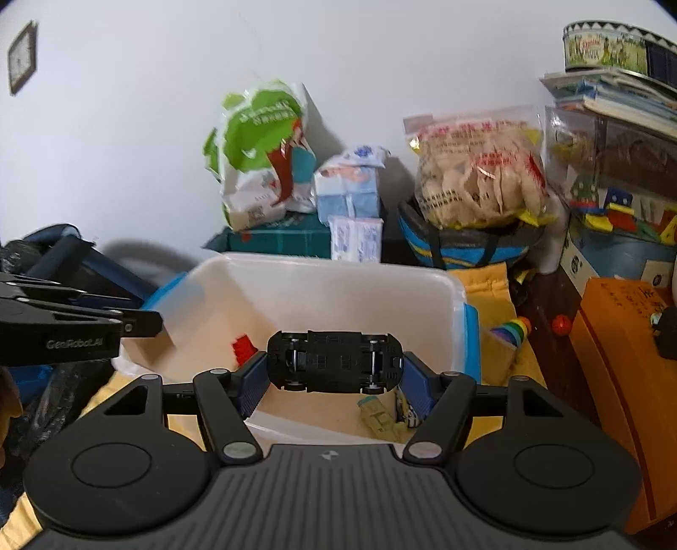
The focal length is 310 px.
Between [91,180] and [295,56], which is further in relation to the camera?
[91,180]

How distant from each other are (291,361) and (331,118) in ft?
1.934

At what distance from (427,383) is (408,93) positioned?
1.952 ft

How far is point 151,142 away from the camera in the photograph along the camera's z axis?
69.1cm

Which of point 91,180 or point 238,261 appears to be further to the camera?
point 91,180

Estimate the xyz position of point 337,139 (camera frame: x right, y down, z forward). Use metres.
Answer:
(0.005, -0.300, 0.609)

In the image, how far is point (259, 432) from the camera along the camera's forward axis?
165 millimetres

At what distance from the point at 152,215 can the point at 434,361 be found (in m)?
0.883

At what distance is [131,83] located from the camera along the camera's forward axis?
59.2 cm

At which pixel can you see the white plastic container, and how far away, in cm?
(339,271), 30.4 cm

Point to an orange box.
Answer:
(622, 360)

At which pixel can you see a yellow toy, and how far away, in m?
(377,419), 0.289 m

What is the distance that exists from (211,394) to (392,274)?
0.753 feet

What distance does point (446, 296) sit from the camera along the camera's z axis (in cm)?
26.2

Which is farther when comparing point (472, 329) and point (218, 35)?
point (218, 35)

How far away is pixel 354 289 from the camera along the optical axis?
30.9 centimetres

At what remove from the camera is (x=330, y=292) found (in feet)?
1.051

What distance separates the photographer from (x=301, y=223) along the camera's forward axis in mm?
547

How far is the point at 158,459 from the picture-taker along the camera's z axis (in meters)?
0.048

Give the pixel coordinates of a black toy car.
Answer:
(334,360)

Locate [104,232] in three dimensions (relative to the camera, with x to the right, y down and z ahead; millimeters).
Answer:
(-844, -187, 919)
